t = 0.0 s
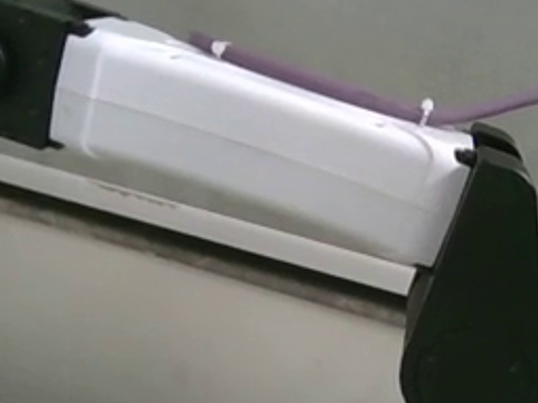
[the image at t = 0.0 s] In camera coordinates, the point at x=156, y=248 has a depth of 87.0 cm.
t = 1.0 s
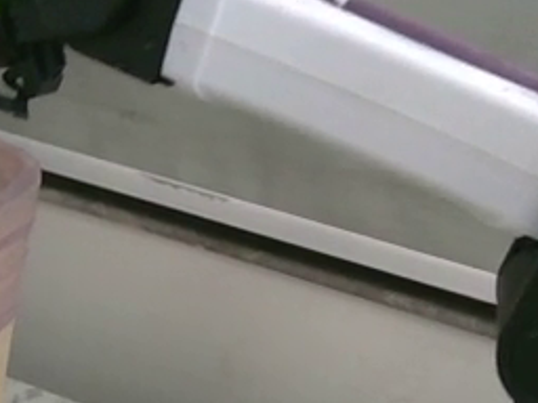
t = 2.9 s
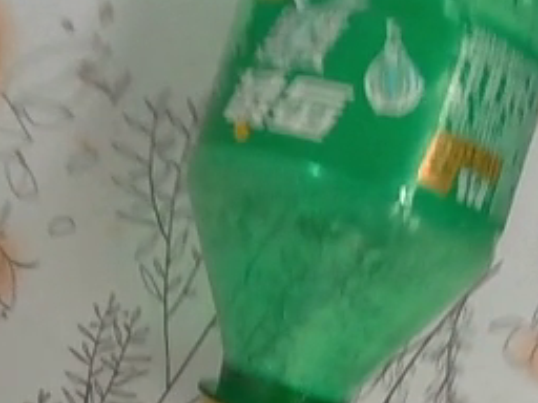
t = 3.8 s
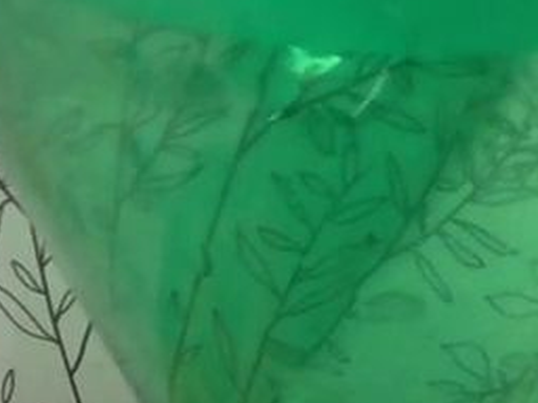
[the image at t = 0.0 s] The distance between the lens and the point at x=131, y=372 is 91.6 cm.
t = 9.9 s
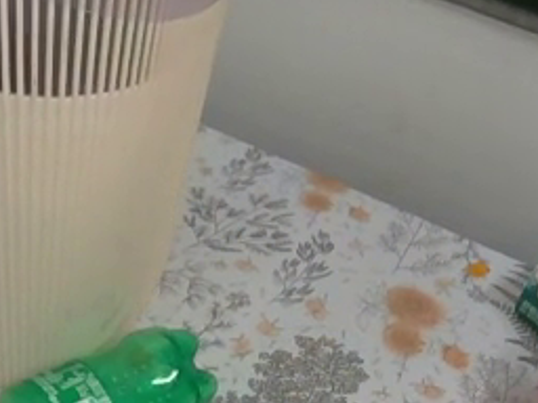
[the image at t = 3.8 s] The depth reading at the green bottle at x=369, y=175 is 7.3 cm.
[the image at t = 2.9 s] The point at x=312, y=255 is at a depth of 14.1 cm.
